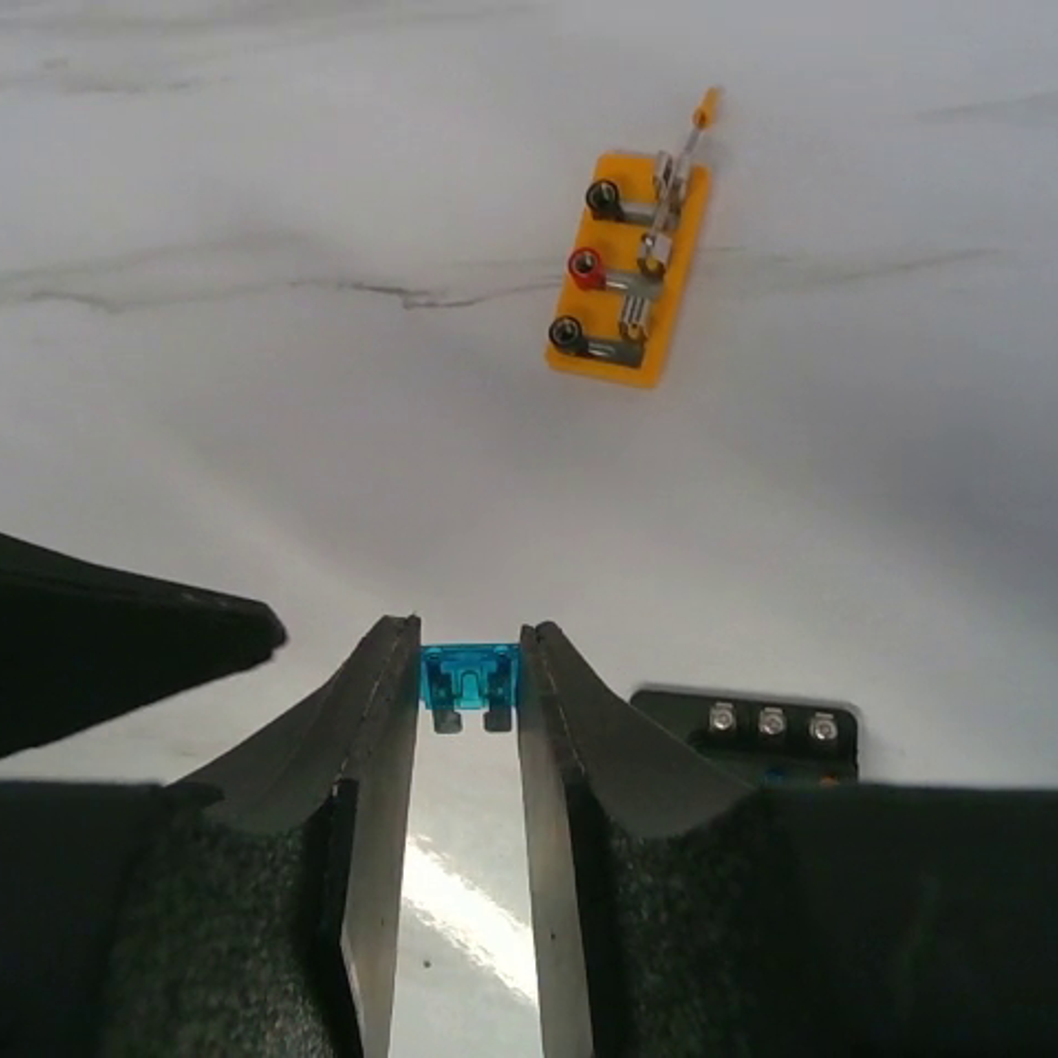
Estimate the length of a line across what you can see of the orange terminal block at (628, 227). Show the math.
Real size ≈ 3.9 cm
Edges: (582, 215), (693, 245)
Size in pixels = √((693 − 582)² + (245 − 215)²) = 115 px
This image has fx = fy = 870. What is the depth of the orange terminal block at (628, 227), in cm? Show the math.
Distance from the camera = focal length × real size ÷ size in pixels = 870 × 3.9 ÷ 115 = 29.5 cm
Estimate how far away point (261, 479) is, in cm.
33.5
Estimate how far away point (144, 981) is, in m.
0.041
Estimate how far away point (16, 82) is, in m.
0.391
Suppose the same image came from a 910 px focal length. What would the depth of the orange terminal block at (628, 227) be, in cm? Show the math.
Distance from the camera = focal length × real size ÷ size in pixels = 910 × 3.9 ÷ 115 = 30.9 cm
